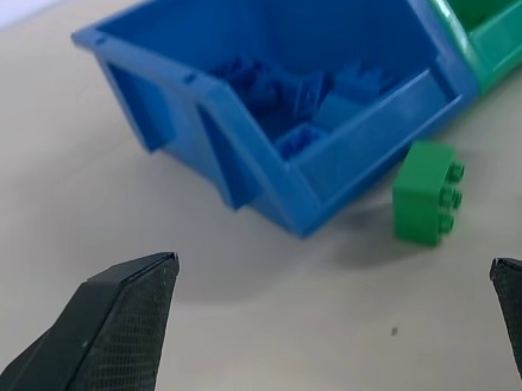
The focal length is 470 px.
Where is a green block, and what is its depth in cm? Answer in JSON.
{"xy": [429, 193], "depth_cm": 18.2}
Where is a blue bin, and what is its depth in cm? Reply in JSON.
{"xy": [278, 182], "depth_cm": 18.6}
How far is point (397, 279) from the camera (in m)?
0.196
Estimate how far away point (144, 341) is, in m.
0.082
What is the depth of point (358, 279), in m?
0.201
